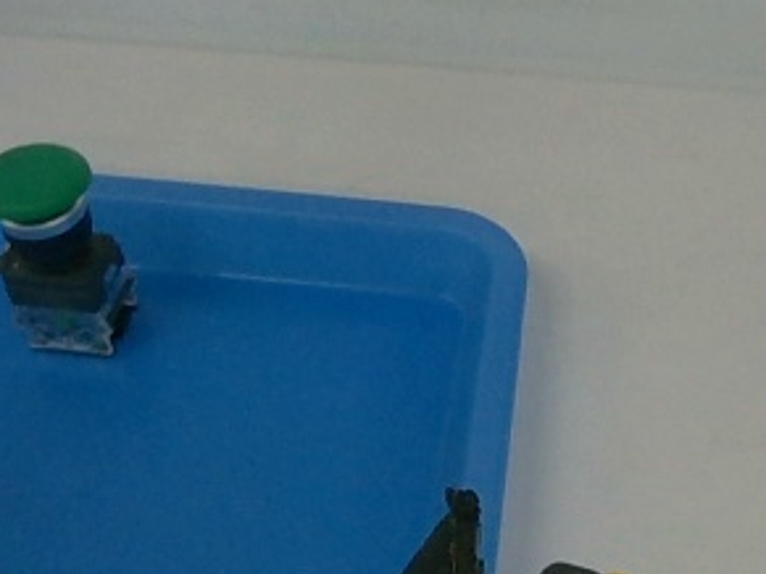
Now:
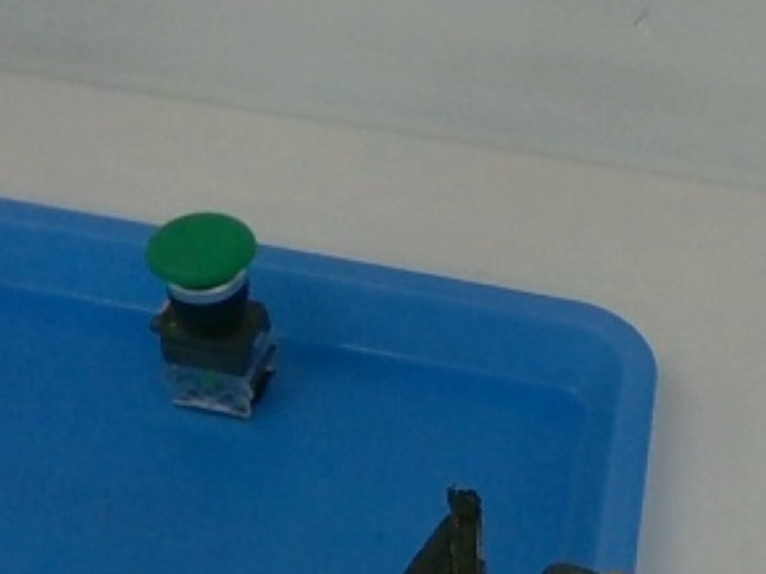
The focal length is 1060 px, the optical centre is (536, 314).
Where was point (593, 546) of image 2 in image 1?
[465, 454]
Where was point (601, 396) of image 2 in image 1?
[475, 302]
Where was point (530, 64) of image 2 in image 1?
out of view
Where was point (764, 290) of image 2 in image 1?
[644, 183]
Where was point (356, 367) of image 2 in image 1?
[223, 294]
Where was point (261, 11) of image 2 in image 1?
out of view
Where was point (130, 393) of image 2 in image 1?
out of view
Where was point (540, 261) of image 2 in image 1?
[414, 172]
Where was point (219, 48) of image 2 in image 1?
out of view
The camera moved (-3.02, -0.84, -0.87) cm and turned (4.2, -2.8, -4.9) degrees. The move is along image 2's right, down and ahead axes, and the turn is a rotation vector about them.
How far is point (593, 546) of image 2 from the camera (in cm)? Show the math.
Match in image 1: (465, 454)
Lens distortion: small
Corrected for the turn = (465, 454) rotated by (-4.2, 2.8, 4.9) degrees = (501, 529)
Parallax in x = 501 - 593 = -92 px
Pixels from centre = 501 - 536 = -35 px
Depth = (focal length * move right - pixels from centre * move ahead) / parallax = (1060 * (-3.02) - (-35) * (-0.87)) / (-92) = (-3201.2 - 30.45) / (-92) = -3231.65 / (-92) = 35.1 cm
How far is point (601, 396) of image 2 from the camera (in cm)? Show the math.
Match in image 1: (475, 302)
Lens distortion: small
Corrected for the turn = (475, 302) rotated by (-4.2, 2.8, 4.9) degrees = (525, 377)
Parallax in x = 525 - 601 = -76 px
Pixels from centre = 525 - 536 = -11 px
Depth = (focal length * move right - pixels from centre * move ahead) / parallax = (1060 * (-3.02) - (-11) * (-0.87)) / (-76) = (-3201.2 - 9.57) / (-76) = -3210.77 / (-76) = 42.2 cm
